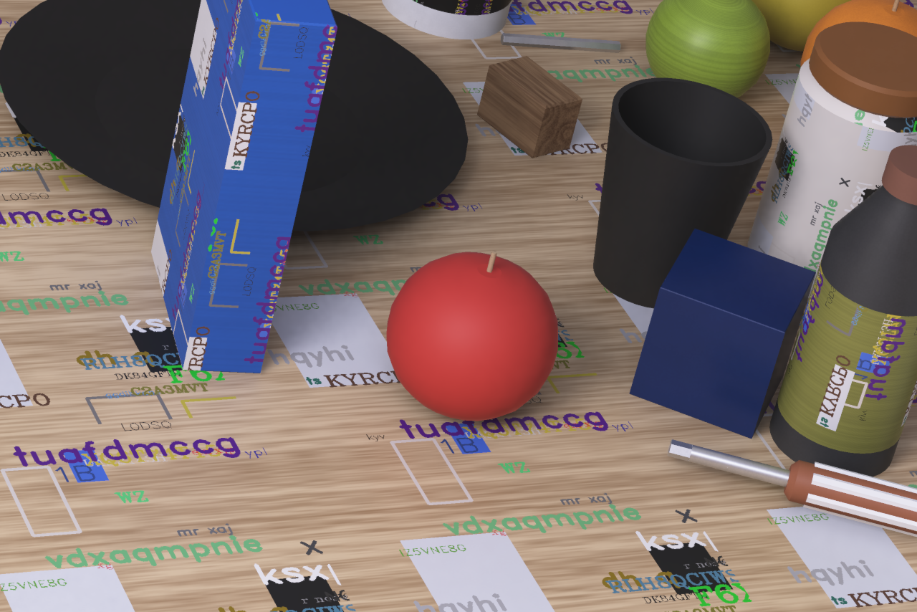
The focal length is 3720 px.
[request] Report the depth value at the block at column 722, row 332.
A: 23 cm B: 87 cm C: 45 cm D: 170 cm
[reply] D
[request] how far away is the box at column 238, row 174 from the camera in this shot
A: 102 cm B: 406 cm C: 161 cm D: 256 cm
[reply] C
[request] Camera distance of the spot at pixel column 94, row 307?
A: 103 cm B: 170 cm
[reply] B
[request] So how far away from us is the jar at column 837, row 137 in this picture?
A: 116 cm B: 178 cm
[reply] B
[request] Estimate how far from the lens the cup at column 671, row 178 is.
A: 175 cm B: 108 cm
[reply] A
